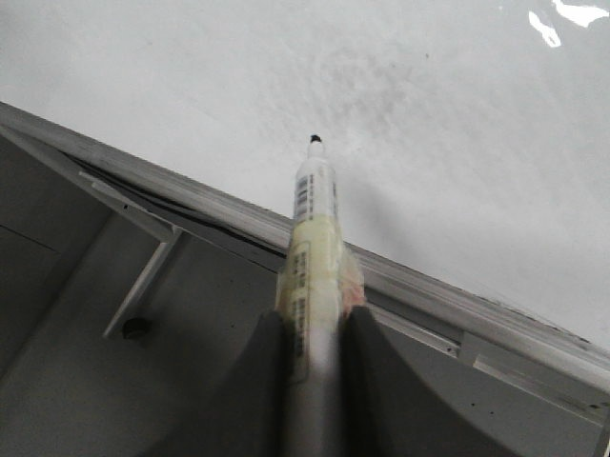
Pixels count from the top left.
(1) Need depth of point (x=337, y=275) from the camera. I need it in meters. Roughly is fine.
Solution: The z-distance from the camera to point (x=337, y=275) is 0.12 m.
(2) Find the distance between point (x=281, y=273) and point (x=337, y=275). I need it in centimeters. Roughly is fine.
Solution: Straight-line distance, point (x=281, y=273) to point (x=337, y=275): 2 cm.
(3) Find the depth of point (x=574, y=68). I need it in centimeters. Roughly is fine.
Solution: Along the camera's viewing axis, point (x=574, y=68) is 17 cm out.
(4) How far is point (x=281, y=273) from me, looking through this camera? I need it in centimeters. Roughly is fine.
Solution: Seen from the camera, point (x=281, y=273) lies at a depth of 13 cm.
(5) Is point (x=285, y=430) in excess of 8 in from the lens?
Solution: Nope.
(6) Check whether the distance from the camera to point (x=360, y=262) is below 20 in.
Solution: Yep.
